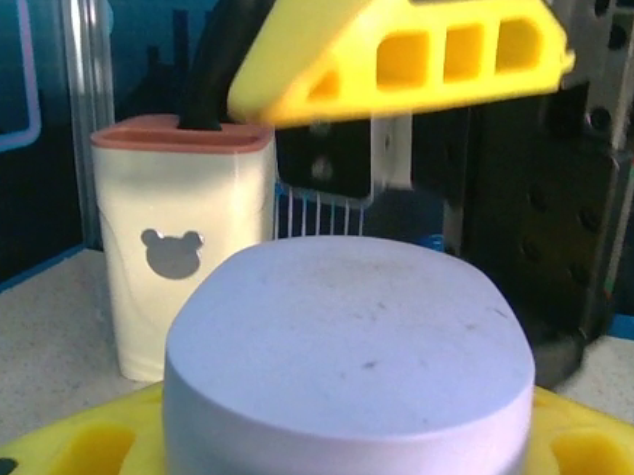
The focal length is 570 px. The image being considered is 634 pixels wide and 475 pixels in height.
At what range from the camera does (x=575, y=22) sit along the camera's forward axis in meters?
0.105

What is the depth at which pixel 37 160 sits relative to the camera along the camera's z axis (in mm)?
689

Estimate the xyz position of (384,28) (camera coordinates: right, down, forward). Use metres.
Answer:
(0.011, -0.035, 0.093)

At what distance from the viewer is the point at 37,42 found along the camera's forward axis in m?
0.655

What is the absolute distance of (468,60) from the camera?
0.337 feet

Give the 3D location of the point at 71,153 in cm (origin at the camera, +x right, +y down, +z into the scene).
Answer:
(-31.9, -11.0, 74.2)

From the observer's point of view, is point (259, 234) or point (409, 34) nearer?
point (409, 34)

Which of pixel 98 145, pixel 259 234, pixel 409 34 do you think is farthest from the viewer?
pixel 259 234

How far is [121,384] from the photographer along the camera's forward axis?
1.570 feet

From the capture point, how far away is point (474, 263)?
177 mm

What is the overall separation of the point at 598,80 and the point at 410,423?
115 millimetres

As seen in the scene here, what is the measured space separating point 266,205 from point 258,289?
0.397 m

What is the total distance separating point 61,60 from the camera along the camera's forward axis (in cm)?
69.5

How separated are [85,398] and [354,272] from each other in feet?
1.464

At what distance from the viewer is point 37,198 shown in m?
0.700

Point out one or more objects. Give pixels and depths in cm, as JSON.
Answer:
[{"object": "lavender charging case", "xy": [346, 375], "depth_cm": 5.2}]

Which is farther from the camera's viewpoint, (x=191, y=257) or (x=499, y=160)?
(x=191, y=257)

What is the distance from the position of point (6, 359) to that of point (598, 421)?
1.769ft
